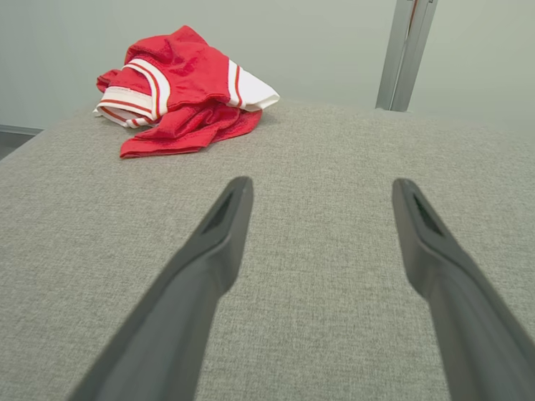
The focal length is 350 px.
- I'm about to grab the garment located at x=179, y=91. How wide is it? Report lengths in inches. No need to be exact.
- 6 inches
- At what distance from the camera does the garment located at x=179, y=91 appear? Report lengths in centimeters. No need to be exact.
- 35 centimeters
